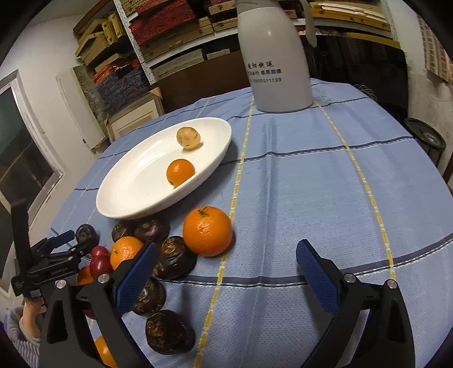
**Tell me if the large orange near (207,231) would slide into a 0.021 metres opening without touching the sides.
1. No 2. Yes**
1

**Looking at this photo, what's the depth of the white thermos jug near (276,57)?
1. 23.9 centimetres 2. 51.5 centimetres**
1

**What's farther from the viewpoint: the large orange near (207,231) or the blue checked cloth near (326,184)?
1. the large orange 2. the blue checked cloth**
2

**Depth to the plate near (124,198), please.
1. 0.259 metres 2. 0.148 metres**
1

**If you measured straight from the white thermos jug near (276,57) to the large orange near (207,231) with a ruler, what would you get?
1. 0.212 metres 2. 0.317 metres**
2

